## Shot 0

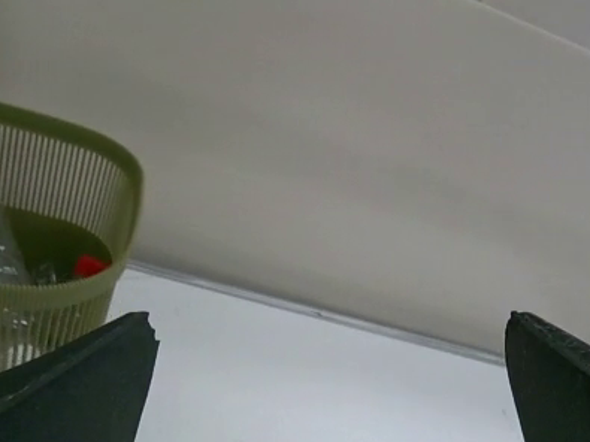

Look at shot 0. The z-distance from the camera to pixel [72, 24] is 78.2cm.
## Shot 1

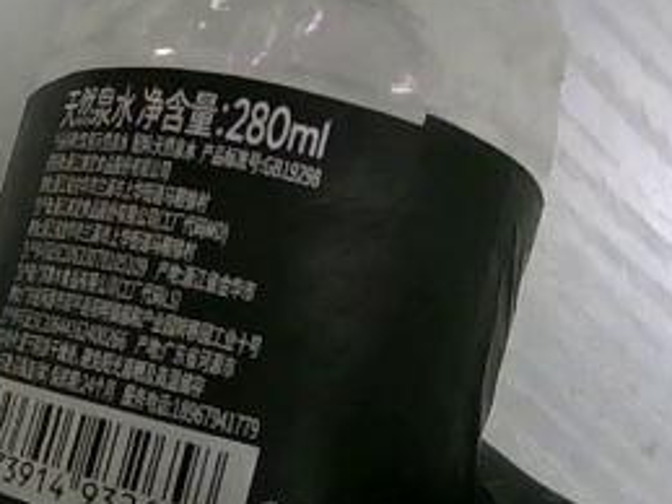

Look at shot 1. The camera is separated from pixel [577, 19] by 14.7cm.
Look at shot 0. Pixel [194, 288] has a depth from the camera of 90.5cm.
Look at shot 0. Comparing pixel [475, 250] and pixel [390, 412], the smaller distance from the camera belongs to pixel [390, 412].
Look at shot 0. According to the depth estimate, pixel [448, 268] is 97.4cm from the camera.
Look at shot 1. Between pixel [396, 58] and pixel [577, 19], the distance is 5.8cm.
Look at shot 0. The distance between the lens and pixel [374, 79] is 81.2cm.
